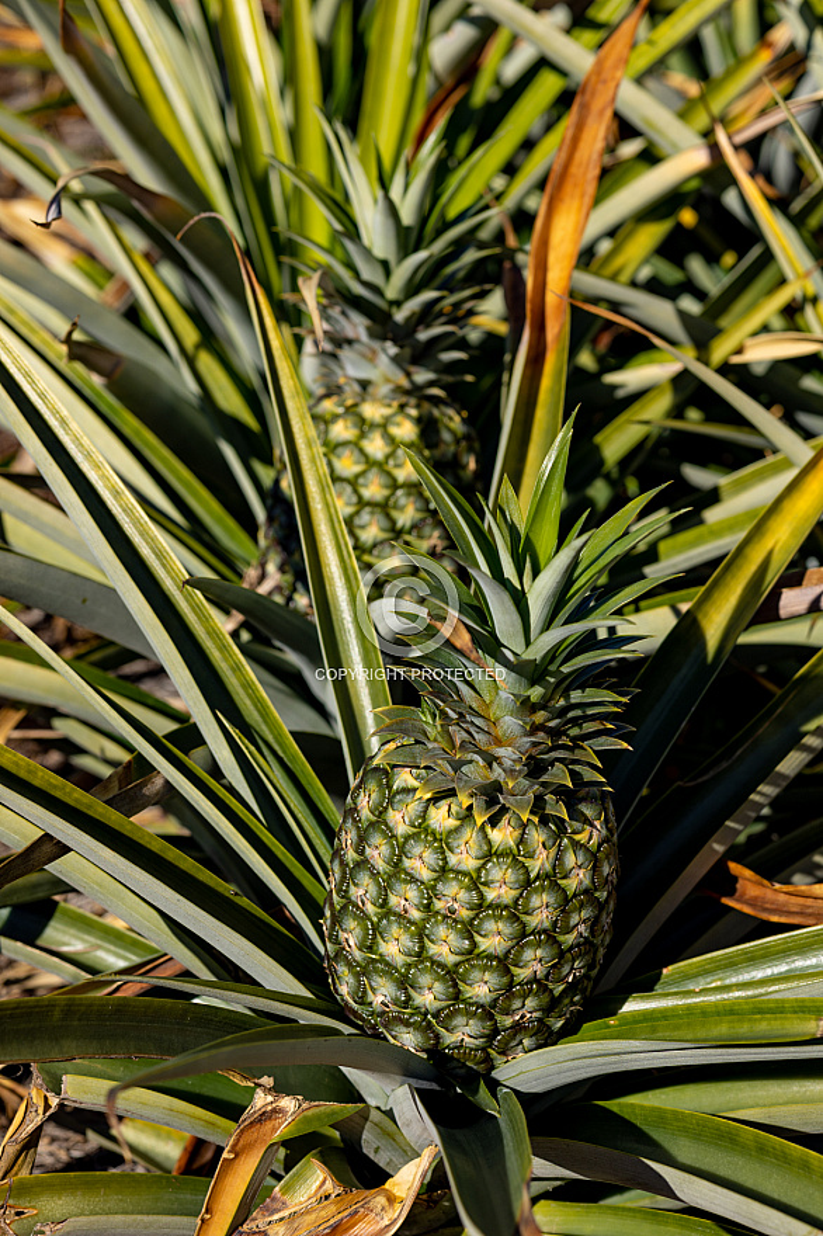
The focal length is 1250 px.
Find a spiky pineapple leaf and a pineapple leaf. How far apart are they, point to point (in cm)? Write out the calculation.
Spiky pineapple leaf: at (320, 542), depth ≈ 61.2 cm
Pineapple leaf: at (548, 502), depth ≈ 50.7 cm
Gap in the image plane ≈ 10.0 cm
Depth gap = 61.2 − 50.7 = 10.5 cm
Distance = √(gap in the image plane² + depth gap²) = √(10.0² + 10.5²) = 14.5 cm
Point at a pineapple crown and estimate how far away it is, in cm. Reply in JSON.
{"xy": [517, 641], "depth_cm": 49.5}
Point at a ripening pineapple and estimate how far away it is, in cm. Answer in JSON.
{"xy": [493, 798], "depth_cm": 49.8}
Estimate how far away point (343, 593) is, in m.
0.61
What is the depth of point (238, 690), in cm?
60.3
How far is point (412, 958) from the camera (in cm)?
50.8
